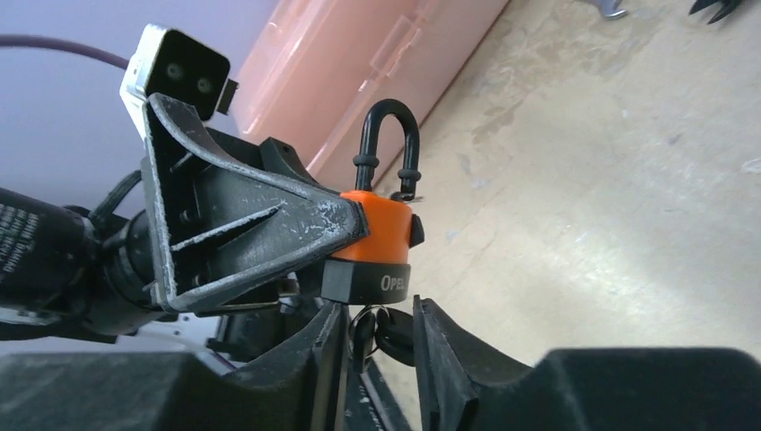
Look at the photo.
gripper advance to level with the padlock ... 0.6 inches
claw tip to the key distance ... 1.0 inches
